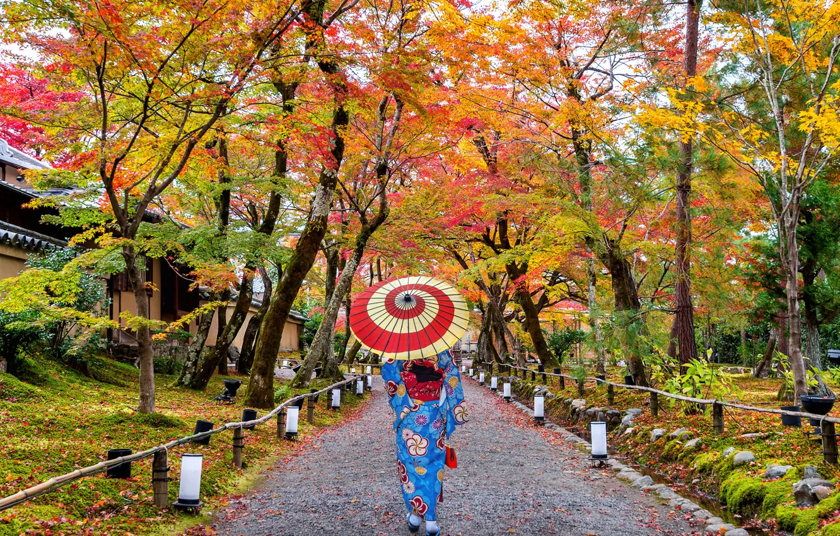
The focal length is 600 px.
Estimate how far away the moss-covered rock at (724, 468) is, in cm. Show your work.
Edge pixels: (733, 454), (712, 475)
True span ~ 34.9 cm
Span in the image = sqrt((733 - 712)**2 + (475 - 454)**2) = 30 px
Depth = focal length * true span / span in the image = 600 * 34.9 / 30 = 698.0 cm
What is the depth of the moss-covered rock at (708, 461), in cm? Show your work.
Edge pixels: (693, 465), (719, 461)
True span ~ 33.1 cm
Span in the image = sqrt((719 - 693)**2 + (465 - 461)**2) = 26 px
Depth = focal length * true span / span in the image = 600 * 33.1 / 26 = 763.8 cm
